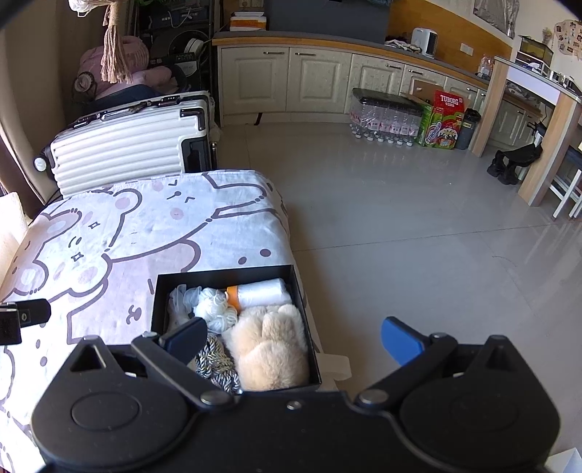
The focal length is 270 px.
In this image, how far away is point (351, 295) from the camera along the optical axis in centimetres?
65.0

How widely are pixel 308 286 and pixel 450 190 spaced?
2.880 feet

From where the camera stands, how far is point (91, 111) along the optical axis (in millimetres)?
616

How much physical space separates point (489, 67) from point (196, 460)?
297.6 cm

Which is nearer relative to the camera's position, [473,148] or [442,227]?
[442,227]

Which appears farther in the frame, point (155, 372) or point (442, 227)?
point (442, 227)

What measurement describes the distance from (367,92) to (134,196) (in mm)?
1288

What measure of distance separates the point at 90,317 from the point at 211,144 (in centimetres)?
52.1

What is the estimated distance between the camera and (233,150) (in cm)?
115.3

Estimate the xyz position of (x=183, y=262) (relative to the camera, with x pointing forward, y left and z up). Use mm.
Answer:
(455, 203, -19)

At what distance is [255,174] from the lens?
66.7cm

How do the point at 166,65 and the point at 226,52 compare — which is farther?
the point at 226,52

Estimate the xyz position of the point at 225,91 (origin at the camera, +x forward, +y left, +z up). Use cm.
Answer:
(121.6, 37.8, 85.1)

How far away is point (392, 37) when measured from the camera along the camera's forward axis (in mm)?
1358

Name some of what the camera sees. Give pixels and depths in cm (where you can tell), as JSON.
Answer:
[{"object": "striped cord", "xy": [215, 364]}, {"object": "white yarn ball", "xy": [215, 309], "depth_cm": 34.0}, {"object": "bear-print cloth", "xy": [109, 233], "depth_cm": 49.1}, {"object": "white ribbed suitcase", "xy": [127, 146], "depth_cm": 55.4}, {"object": "orange cap", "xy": [232, 298], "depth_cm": 36.3}, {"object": "black open box", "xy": [297, 291], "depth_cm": 35.7}]

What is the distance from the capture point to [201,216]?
54.4 centimetres

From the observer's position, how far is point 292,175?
101.5 cm

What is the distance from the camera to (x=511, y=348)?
0.064 metres
